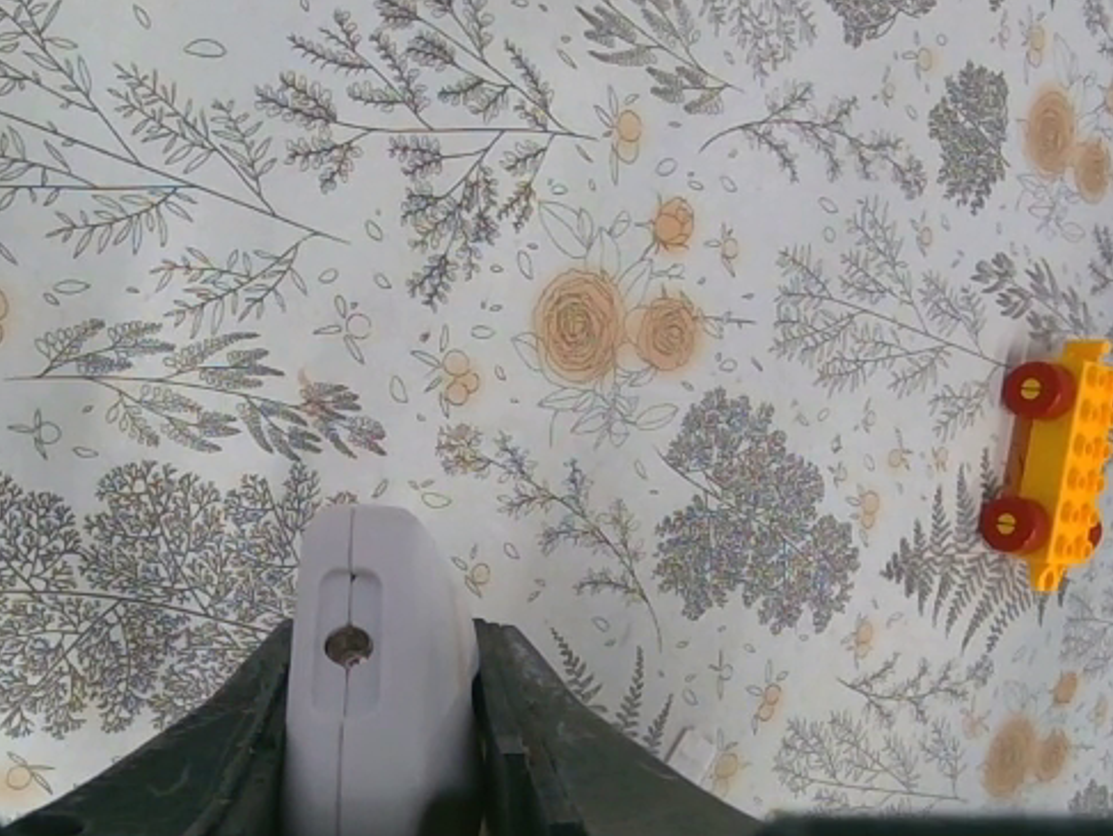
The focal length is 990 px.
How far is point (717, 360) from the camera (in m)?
0.377
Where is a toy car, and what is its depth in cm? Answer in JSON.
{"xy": [1056, 429], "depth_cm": 45.8}
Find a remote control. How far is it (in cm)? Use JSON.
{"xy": [374, 692], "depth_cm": 10.2}
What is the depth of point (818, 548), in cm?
42.1
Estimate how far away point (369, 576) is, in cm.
11.1
